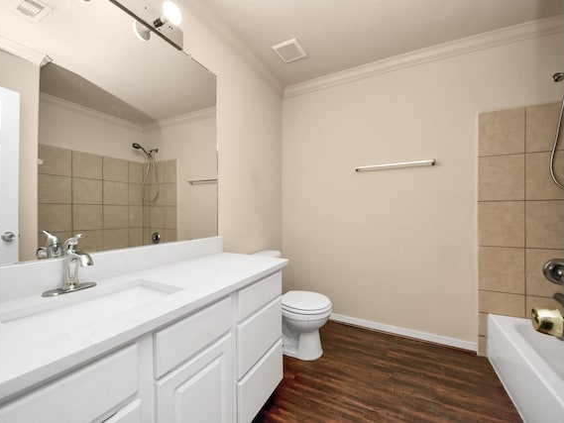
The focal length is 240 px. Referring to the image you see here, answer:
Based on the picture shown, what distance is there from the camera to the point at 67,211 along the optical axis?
102 centimetres

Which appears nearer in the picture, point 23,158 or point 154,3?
point 23,158

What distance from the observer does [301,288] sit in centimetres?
249

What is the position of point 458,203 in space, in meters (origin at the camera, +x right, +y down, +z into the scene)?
(1.37, -0.06, 1.84)

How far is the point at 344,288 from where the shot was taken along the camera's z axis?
228 centimetres

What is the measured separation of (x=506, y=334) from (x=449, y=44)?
82.3 inches

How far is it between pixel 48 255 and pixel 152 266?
0.41 m

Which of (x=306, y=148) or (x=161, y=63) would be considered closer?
(x=161, y=63)

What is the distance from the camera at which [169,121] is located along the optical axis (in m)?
1.43

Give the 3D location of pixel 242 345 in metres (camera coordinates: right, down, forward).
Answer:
(-0.17, 0.58, 1.05)

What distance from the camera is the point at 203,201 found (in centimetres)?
164

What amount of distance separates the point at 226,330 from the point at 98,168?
0.93 meters

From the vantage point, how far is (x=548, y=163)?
1.57 metres

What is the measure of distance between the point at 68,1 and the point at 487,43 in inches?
98.8

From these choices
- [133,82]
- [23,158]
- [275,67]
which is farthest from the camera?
[275,67]

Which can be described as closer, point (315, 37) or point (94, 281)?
point (94, 281)

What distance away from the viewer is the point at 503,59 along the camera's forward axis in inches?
67.3

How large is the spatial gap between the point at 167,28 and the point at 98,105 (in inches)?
23.7

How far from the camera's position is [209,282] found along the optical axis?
100cm

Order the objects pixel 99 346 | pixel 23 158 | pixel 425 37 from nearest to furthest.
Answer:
pixel 99 346 < pixel 23 158 < pixel 425 37

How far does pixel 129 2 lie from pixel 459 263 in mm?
2629

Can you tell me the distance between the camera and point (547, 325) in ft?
1.36

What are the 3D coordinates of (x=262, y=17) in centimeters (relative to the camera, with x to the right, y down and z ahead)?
(-13, -131, 163)
